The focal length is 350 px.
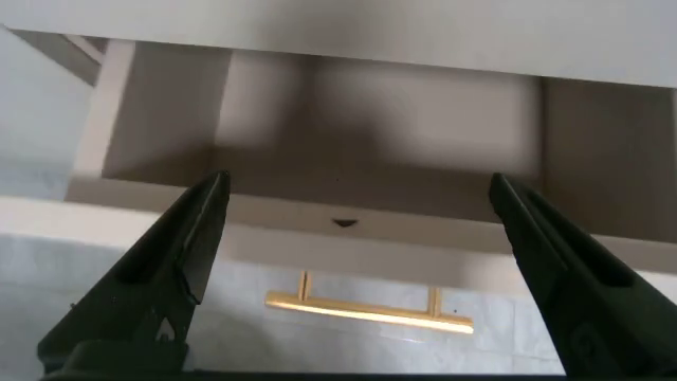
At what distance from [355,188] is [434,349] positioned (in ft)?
1.515

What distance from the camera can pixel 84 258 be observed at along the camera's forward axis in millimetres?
707

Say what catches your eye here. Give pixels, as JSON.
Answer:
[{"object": "slim brass bar handle", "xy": [365, 310]}]

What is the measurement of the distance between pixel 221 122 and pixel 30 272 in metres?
0.674

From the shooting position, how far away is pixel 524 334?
64.6 cm

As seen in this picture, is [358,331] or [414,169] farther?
[358,331]

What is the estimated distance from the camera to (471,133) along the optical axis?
0.328 m

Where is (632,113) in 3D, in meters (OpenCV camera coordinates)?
(0.191, -0.050, 0.223)

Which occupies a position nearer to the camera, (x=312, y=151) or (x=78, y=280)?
(x=312, y=151)

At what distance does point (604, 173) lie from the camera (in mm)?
245

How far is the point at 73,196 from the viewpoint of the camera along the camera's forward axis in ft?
0.649

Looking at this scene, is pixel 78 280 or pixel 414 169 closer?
pixel 414 169

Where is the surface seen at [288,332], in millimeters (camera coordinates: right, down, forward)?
(-91, 266, 655)

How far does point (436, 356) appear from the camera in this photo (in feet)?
2.103

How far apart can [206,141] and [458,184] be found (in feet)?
0.782

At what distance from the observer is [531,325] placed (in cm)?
64.7

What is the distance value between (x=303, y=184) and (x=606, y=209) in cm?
23.9

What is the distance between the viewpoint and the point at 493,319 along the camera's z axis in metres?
0.650
